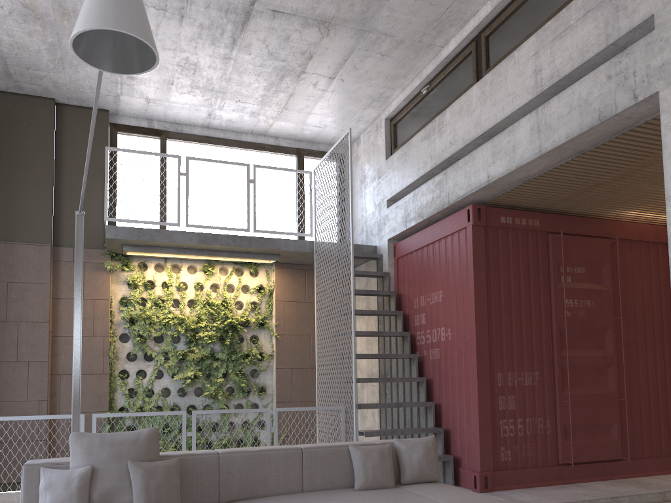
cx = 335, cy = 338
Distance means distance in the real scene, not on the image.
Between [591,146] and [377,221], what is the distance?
378 cm

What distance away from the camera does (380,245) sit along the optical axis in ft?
27.0

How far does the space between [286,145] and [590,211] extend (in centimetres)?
464

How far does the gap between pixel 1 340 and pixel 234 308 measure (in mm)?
3039

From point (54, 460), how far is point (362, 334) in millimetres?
4085

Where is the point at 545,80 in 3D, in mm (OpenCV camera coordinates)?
(1842, -2256, 5039)

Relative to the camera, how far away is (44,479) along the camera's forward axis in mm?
3601

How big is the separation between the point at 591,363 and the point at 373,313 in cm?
266

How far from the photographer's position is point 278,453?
4.23 m

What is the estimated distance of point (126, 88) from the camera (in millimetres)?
7436

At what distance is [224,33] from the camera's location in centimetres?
632

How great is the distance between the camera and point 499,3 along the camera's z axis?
5692 millimetres

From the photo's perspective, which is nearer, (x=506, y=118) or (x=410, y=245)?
(x=506, y=118)

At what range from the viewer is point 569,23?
188 inches

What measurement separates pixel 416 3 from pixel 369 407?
14.0 ft

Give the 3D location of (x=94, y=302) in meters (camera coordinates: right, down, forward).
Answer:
(-3.24, -0.48, 7.74)

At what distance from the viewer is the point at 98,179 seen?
7.89m

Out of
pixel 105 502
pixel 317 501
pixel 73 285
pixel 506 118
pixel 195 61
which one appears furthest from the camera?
pixel 73 285

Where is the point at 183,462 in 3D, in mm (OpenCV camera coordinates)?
(-1054, 867, 3992)

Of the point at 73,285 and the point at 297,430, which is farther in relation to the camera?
the point at 297,430

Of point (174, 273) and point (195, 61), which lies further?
point (174, 273)

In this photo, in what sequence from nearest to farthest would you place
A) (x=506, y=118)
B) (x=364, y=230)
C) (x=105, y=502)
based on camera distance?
(x=105, y=502) < (x=506, y=118) < (x=364, y=230)

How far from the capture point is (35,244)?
743 cm
